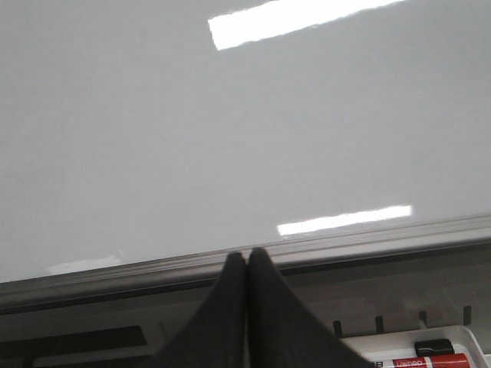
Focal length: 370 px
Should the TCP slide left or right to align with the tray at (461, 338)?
right

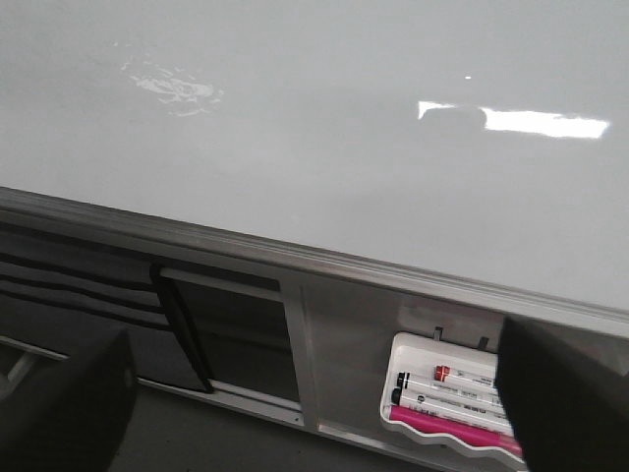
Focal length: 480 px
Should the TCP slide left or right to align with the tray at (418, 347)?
right

